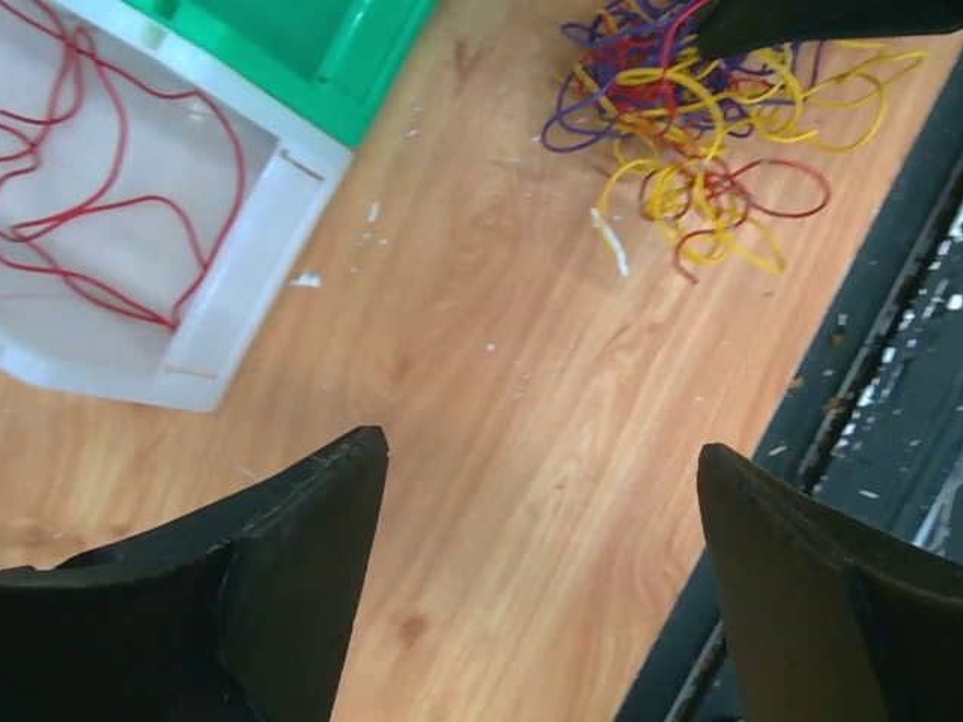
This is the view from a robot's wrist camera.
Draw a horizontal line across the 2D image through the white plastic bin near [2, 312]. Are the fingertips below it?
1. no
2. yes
2.
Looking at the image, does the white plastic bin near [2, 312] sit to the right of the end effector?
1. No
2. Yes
1.
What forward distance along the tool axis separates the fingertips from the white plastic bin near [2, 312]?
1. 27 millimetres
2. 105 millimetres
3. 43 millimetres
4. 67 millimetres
4.
